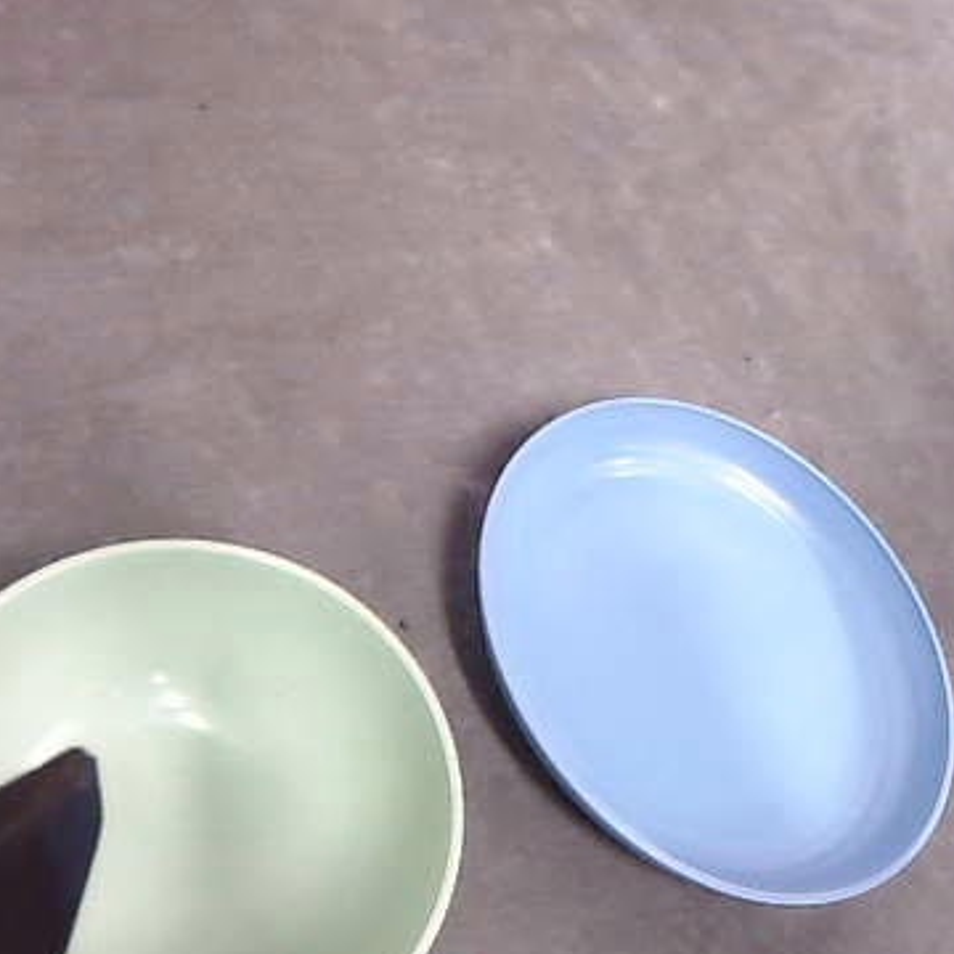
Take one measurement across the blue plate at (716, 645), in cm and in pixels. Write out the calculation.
Physical span ≈ 19.6 cm
Edges: (538, 431), (893, 873)
Apparent span = √((893 − 538)² + (873 − 431)²) = 567 px
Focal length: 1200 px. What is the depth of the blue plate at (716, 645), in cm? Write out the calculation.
Distance from the camera = focal length × physical span ÷ apparent span = 1200 × 19.6 ÷ 567 = 41.5 cm
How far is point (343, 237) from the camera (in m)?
0.49
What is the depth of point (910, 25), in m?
0.85
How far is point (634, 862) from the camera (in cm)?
39.5
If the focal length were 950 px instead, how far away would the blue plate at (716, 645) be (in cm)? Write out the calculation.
Distance from the camera = focal length × physical span ÷ apparent span = 950 × 19.6 ÷ 567 = 32.8 cm
